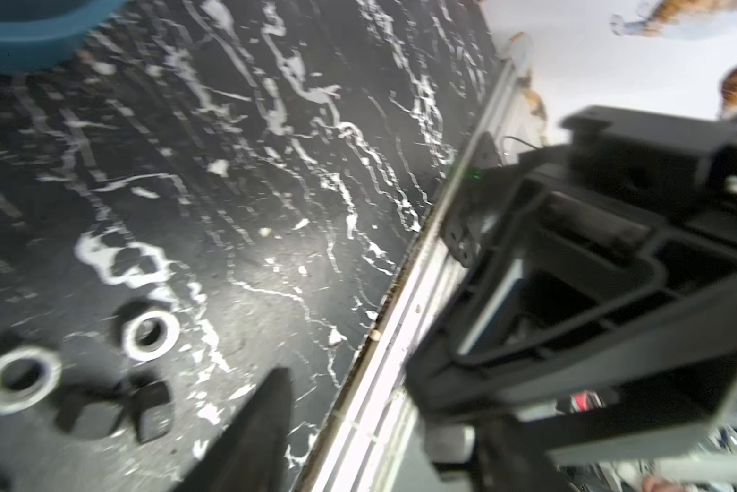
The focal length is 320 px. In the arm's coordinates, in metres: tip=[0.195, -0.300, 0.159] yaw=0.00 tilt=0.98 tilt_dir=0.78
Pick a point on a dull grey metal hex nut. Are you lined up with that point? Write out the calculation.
Dull grey metal hex nut: at (9, 403)
Going straight down, the gripper lands at: (379, 383)
Error right in the picture ≈ -0.076 m
Error up in the picture ≈ -0.022 m
Picture right, in the arm's axes = (cos(yaw), sin(yaw)) = (cos(0.00), sin(0.00)) = (1.000, 0.000)
Picture up, in the arm's axes = (-sin(yaw), cos(yaw)) = (0.000, 1.000)
Move = error right × picture right + error up × picture up = -0.076 × (1.000, 0.000) + (-0.022) × (0.000, 1.000) = (-0.076, -0.022) m
Goal = tip + move = (0.195, -0.300) + (-0.076, -0.022) = (0.119, -0.322) m
Distance to move = √((-0.076)² + (-0.022)²) = 0.079 m
Lined up (within 0.02 m)? 0.079 ≥ 0.02, so no
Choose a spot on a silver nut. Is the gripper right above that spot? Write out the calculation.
Silver nut: at (150, 330)
Going straight down, the gripper lands at: (379, 383)
Error right in the picture ≈ -0.028 m
Error up in the picture ≈ -0.001 m
Picture right, in the arm's axes = (cos(yaw), sin(yaw)) = (cos(0.00), sin(0.00)) = (1.000, 0.000)
Picture up, in the arm's axes = (-sin(yaw), cos(yaw)) = (0.000, 1.000)
Move = error right × picture right + error up × picture up = -0.028 × (1.000, 0.000) + (-0.001) × (0.000, 1.000) = (-0.028, -0.001) m
Goal = tip + move = (0.195, -0.300) + (-0.028, -0.001) = (0.167, -0.301) m
Distance to move = √((-0.028)² + (-0.001)²) = 0.028 m
Lined up (within 0.02 m)? 0.028 ≥ 0.02, so no
